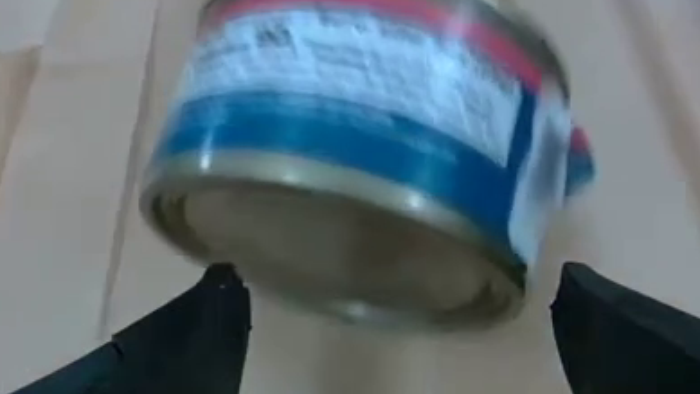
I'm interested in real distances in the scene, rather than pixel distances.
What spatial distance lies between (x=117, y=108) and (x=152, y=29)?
0.128 ft

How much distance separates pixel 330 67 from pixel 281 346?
0.086 m

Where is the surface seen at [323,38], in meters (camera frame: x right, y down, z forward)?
(-0.004, -0.026, 0.094)

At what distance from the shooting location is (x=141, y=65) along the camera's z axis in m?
0.213

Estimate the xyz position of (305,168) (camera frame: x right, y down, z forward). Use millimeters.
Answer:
(-7, -4, 89)

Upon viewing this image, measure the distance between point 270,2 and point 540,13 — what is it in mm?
137

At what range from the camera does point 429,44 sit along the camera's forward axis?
94mm

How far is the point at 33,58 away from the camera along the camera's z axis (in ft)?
0.725

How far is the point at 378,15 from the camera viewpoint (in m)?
0.095

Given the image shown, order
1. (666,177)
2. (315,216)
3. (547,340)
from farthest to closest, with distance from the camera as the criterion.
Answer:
(666,177) → (547,340) → (315,216)

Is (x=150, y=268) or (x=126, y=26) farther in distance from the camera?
(x=126, y=26)

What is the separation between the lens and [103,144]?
19.5 cm

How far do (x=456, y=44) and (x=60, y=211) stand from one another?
0.143m

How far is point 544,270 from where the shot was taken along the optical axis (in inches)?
6.16

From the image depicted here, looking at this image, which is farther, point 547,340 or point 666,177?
point 666,177

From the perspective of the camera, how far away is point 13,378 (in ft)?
0.511

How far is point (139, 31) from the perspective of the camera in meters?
0.223

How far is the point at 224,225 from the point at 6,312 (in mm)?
91

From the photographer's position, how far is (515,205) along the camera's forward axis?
0.097 meters

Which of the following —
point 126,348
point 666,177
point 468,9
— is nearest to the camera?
point 126,348

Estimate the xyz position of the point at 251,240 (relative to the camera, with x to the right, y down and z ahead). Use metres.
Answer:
(-0.021, 0.009, 0.125)

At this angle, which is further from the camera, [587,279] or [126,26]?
[126,26]
